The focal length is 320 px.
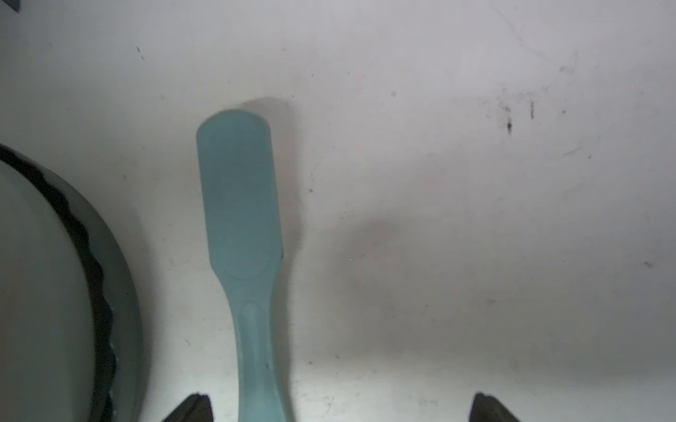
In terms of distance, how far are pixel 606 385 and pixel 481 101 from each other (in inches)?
5.47

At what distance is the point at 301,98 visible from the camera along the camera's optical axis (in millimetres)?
176

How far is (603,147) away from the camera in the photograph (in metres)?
0.163

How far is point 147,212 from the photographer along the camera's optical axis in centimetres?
16.9

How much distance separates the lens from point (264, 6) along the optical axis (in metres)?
0.186

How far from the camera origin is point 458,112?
17.0 centimetres

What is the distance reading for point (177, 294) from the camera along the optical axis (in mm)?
162

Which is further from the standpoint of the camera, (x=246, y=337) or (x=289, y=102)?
(x=289, y=102)

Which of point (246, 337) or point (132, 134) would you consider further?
point (132, 134)

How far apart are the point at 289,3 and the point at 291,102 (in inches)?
2.18

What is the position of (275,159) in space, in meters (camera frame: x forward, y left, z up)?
(0.171, 0.033, 0.025)

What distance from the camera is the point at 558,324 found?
0.492 feet

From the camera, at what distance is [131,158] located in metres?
0.175

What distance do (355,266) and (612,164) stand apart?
0.443 feet

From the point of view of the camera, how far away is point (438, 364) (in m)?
0.150

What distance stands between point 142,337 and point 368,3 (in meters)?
0.205

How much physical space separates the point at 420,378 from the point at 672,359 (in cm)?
11.4

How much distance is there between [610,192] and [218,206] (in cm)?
18.7

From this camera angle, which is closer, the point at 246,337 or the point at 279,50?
the point at 246,337

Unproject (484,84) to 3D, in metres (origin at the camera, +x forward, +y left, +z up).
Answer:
(0.172, -0.076, 0.061)

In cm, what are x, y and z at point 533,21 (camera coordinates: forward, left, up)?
(17.7, -10.3, 9.3)
